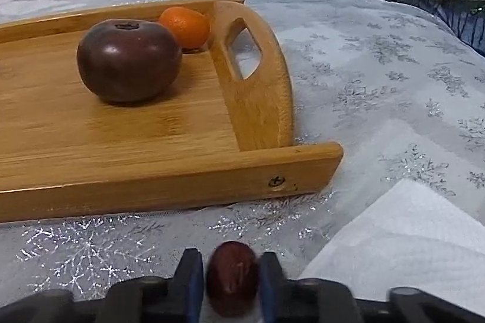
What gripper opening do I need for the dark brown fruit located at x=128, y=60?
0.063 m

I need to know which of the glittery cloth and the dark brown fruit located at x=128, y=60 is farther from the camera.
the glittery cloth

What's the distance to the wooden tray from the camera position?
0.237 m

